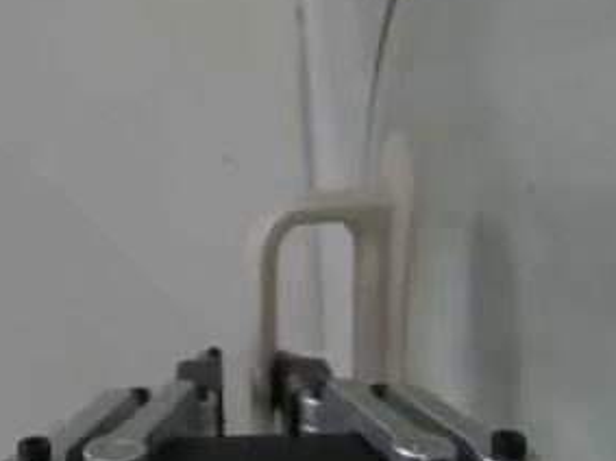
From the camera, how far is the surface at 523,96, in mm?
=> ~211 mm
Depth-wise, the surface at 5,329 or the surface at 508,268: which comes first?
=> The surface at 508,268
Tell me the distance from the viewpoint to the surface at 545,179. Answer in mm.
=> ~205 mm
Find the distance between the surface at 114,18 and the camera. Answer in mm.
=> ~539 mm
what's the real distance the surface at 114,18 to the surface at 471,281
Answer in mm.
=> ~392 mm
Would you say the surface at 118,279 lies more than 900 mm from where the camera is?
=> No
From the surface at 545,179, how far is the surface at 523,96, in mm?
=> ~25 mm
